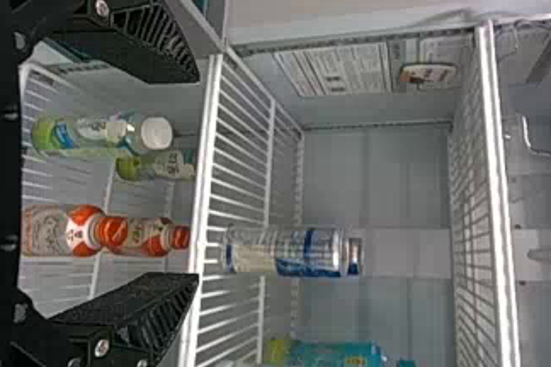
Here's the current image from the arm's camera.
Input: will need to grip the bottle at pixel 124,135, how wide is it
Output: roughly 4.9cm
